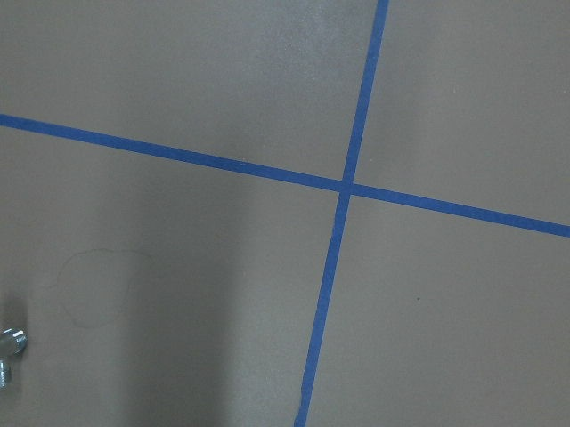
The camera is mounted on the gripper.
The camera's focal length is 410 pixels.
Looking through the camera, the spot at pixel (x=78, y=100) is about 14.1 in away.
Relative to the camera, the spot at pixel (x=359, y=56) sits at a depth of 14.5 in.
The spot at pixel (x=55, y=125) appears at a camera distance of 14.1 in.
